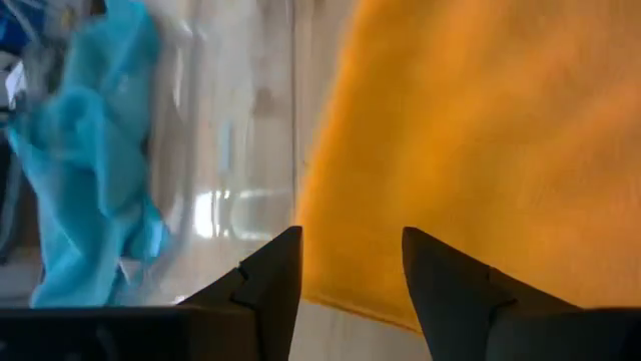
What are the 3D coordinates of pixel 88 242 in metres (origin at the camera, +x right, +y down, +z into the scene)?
(-0.185, 0.046, 0.252)

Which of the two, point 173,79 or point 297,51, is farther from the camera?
point 173,79

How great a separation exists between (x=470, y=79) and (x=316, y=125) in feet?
0.28

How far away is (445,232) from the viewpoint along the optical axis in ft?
0.47

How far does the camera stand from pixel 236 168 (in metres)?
0.22

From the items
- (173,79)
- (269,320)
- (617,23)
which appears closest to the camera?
(269,320)

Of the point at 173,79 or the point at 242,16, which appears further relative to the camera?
the point at 173,79

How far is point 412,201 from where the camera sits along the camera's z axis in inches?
5.91

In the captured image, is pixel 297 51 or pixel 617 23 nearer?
pixel 617 23

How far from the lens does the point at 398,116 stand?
15.7 cm

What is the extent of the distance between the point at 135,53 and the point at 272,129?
0.549 ft

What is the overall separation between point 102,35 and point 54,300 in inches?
9.41

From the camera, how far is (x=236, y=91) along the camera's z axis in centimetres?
22.9

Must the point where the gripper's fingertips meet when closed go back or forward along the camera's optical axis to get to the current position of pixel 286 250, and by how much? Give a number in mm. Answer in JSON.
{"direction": "back", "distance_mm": 24}

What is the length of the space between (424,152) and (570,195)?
0.06 metres

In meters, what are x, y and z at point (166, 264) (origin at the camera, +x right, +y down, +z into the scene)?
(-0.117, 0.060, 0.240)

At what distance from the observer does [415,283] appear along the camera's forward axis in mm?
94

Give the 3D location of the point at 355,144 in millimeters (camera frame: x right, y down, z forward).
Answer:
(15, -19, 159)

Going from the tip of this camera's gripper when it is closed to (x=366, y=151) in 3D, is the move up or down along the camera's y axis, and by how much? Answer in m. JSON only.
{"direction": "up", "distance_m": 0.034}

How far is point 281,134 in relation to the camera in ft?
0.66

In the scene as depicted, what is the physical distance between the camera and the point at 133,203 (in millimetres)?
254

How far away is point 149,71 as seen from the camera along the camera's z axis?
285 millimetres

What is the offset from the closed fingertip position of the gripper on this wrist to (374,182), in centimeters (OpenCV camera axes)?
(1.4, -2.0, 4.6)

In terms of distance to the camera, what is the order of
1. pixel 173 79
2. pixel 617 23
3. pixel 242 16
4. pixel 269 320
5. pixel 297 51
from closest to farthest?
1. pixel 269 320
2. pixel 617 23
3. pixel 297 51
4. pixel 242 16
5. pixel 173 79

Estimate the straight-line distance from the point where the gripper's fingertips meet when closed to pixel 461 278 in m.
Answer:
0.04

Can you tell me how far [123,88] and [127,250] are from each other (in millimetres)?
134

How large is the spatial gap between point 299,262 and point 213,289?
0.04 meters
